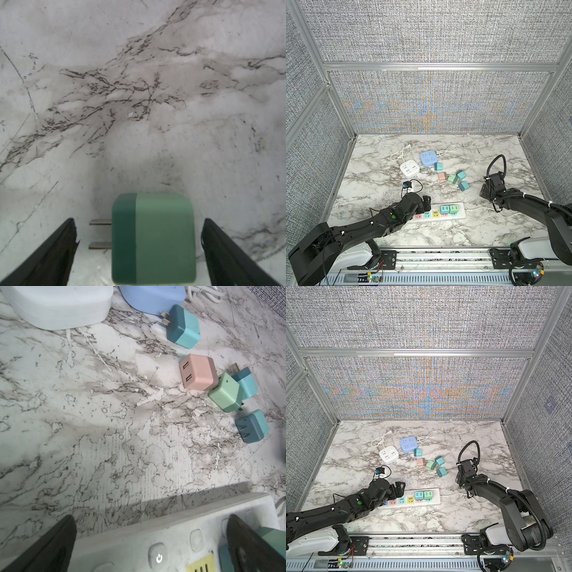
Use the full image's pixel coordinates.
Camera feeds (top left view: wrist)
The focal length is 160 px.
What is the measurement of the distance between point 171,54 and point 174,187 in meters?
0.095

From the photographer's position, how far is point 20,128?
12.1cm

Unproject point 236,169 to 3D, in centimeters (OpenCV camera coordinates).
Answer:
(6.6, 1.7, 11.4)

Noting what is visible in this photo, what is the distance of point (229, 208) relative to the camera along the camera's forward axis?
11.3cm

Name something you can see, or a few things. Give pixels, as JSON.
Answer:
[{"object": "green plug", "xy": [153, 238]}]

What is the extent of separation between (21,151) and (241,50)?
183 millimetres

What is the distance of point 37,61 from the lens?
0.126m

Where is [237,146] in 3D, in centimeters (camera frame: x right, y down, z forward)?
(6.7, 0.2, 11.6)

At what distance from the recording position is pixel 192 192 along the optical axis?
0.375 ft

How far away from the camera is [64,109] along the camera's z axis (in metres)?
0.122

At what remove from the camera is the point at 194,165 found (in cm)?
11.6

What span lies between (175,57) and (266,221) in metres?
0.127

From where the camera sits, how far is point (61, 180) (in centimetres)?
11.7

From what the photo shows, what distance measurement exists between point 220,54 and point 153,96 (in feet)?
0.195

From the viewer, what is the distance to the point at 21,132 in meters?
0.121
